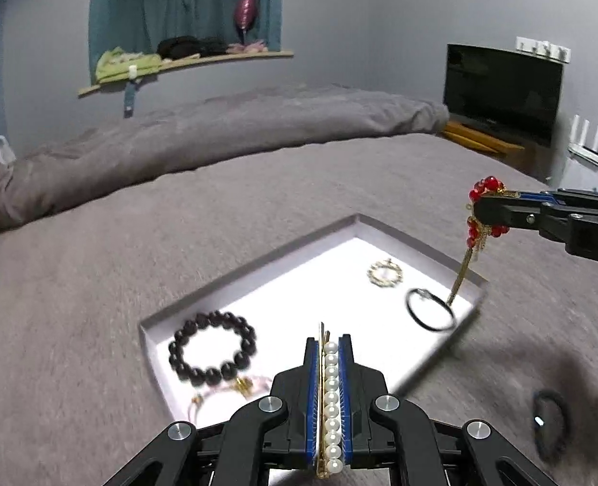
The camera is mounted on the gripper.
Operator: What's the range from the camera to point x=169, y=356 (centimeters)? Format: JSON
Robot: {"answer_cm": 23.4}
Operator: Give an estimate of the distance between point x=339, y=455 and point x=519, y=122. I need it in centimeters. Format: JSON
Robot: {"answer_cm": 159.2}
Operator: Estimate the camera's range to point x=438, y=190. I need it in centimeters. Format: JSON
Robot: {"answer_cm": 51.3}
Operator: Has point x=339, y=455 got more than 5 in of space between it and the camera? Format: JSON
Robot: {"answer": false}
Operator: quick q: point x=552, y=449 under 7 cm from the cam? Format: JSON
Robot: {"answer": false}
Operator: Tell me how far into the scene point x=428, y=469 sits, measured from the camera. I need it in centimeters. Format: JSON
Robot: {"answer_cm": 4.6}
